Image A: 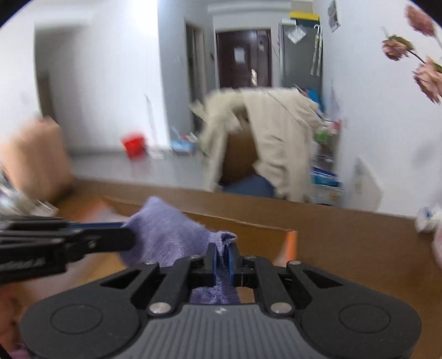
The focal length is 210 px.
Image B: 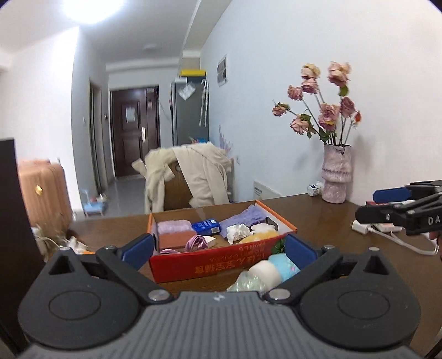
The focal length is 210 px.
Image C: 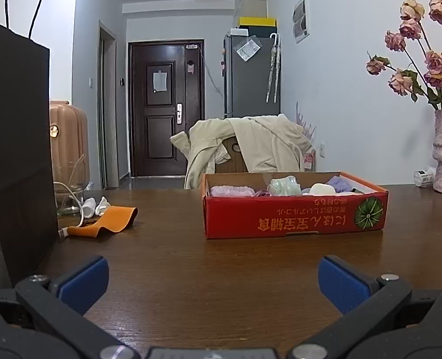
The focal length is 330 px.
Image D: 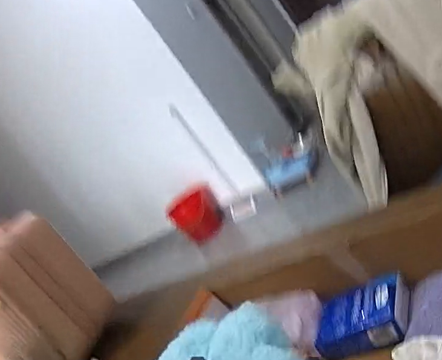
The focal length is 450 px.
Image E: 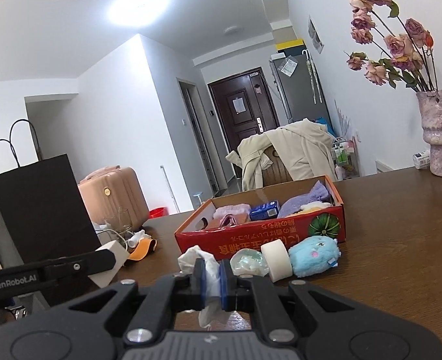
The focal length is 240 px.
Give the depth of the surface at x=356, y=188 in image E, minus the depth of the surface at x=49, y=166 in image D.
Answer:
-2962 mm
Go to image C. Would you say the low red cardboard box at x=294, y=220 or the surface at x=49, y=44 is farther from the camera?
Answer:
the surface at x=49, y=44
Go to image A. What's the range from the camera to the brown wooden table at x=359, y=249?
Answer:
297 mm
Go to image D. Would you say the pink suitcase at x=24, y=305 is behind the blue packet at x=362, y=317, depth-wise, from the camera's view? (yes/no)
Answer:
yes
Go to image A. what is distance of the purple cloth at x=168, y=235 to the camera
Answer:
163 mm
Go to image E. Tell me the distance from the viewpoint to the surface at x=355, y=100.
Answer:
1513 mm
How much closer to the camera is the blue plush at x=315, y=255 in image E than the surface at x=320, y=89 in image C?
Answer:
1798 mm
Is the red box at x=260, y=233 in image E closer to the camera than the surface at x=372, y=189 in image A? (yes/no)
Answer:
yes
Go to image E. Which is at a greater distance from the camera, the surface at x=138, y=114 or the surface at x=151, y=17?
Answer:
the surface at x=138, y=114
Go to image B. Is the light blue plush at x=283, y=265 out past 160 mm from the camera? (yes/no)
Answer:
yes
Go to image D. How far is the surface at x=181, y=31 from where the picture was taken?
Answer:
2891 mm
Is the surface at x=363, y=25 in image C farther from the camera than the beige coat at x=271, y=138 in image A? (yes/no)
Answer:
yes
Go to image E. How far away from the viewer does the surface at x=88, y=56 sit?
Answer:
2707 mm
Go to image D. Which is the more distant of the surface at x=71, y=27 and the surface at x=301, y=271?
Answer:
the surface at x=71, y=27
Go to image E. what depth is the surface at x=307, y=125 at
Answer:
1181 mm
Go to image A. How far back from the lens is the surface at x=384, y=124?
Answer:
692 mm
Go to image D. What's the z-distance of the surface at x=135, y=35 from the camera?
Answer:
2704 mm
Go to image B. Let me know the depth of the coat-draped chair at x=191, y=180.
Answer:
1233 mm
